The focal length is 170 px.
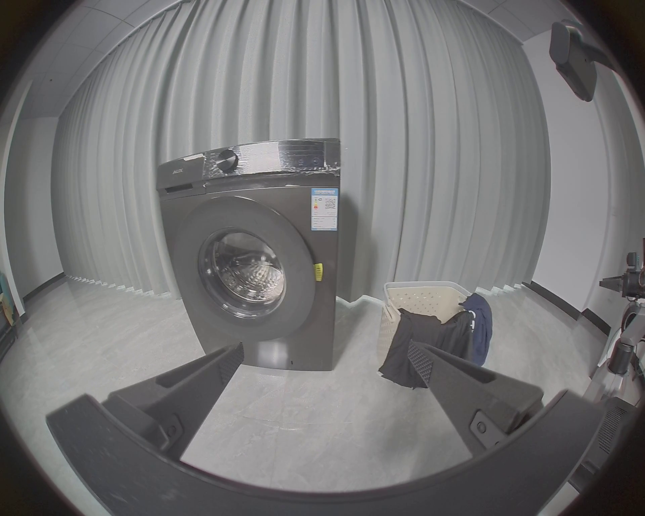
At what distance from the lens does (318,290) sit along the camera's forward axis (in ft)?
1.70

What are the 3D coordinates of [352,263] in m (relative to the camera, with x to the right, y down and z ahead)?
(0.186, 0.038, 1.047)

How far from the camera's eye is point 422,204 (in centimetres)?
93.8

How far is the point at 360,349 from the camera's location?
2.567ft

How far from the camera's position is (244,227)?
1.449ft

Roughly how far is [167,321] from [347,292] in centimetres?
121.8

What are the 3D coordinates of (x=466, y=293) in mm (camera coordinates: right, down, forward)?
(615, 155, 608)

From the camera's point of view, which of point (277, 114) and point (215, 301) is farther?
point (277, 114)

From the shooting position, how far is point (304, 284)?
47.0cm

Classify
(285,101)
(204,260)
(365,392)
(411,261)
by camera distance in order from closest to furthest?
(204,260) < (365,392) < (285,101) < (411,261)

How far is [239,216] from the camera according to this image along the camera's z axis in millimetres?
422

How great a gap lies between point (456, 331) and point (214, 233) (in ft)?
2.71

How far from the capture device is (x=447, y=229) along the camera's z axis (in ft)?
3.20

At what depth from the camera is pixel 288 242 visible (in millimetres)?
435

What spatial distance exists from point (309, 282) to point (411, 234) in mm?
845

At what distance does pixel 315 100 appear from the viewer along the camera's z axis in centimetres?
75.1

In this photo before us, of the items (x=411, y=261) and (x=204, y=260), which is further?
(x=411, y=261)

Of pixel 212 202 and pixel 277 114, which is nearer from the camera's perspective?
pixel 212 202

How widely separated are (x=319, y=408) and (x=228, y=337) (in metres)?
0.44

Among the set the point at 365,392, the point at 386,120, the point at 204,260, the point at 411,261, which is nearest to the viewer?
the point at 204,260

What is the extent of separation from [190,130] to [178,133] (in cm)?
12.7

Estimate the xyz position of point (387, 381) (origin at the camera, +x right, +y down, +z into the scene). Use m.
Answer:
(0.273, 0.513, 0.607)

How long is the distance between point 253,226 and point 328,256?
216mm
